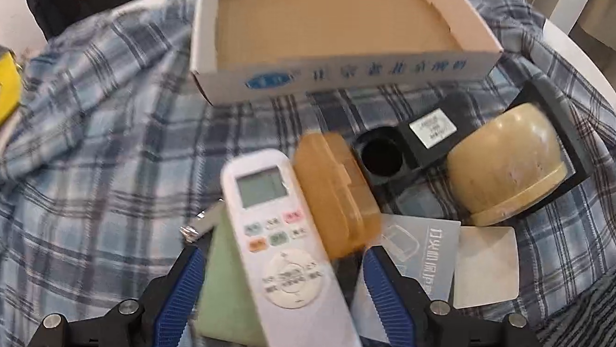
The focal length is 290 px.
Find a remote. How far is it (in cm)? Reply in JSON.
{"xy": [289, 271], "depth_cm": 13.0}
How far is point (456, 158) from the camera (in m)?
0.129
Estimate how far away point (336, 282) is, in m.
0.129
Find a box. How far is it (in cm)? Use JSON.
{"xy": [331, 14], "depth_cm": 23.8}
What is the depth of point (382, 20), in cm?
23.2
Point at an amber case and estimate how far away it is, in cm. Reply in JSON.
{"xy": [335, 191], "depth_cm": 12.4}
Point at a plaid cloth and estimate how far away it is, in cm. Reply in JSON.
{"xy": [98, 139], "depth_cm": 20.6}
